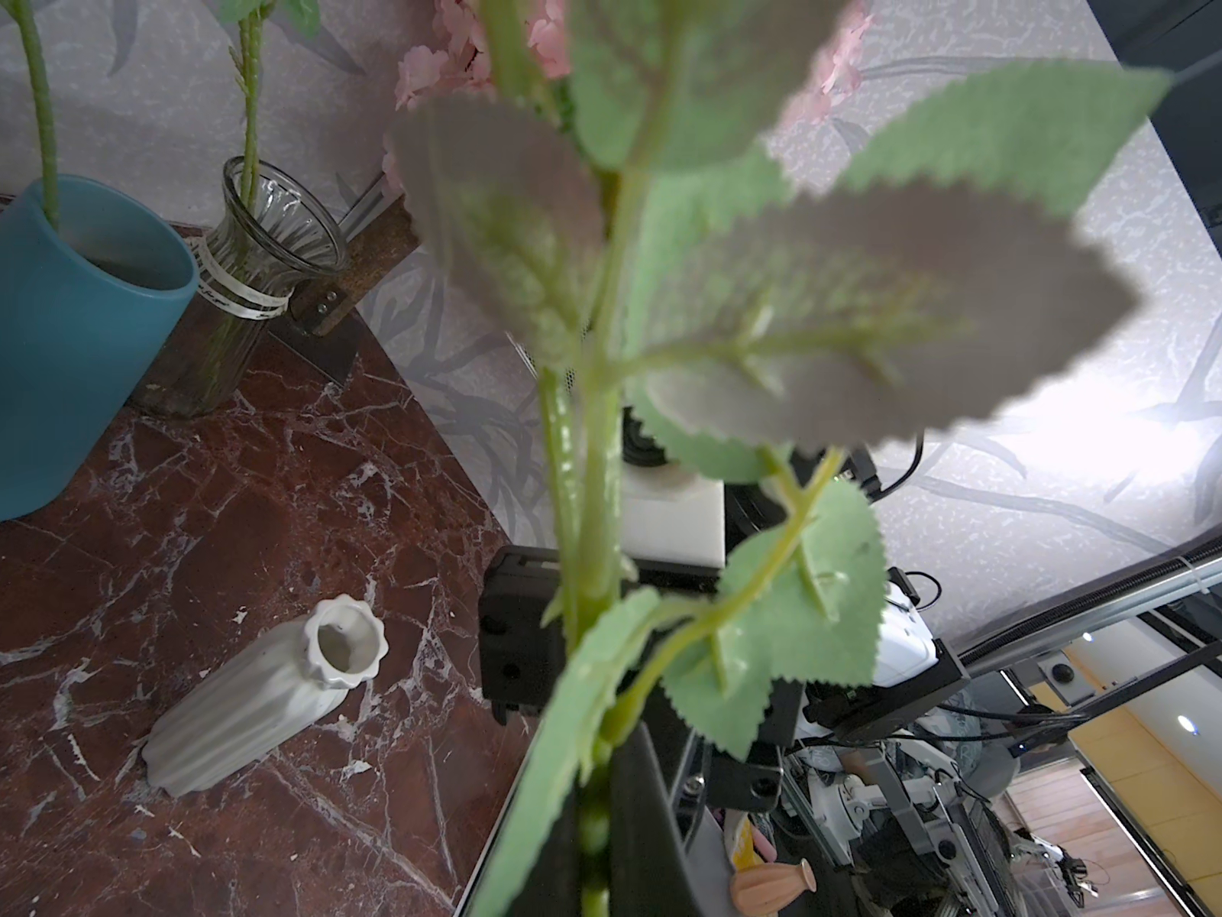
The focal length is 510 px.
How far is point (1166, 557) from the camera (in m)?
0.669
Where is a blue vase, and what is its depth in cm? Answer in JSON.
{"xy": [1, 380], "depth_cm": 26.5}
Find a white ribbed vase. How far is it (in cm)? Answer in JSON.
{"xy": [292, 676], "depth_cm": 28.9}
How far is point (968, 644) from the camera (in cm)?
75.9
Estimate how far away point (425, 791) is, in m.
0.491
